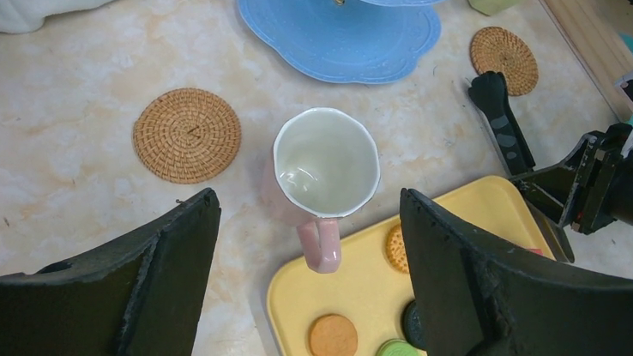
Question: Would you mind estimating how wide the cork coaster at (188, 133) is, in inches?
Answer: Approx. 3.9 in

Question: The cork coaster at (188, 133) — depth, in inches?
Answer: Approx. 14.2 in

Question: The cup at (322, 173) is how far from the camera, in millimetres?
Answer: Approx. 366 mm

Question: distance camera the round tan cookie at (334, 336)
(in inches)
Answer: Approx. 12.8 in

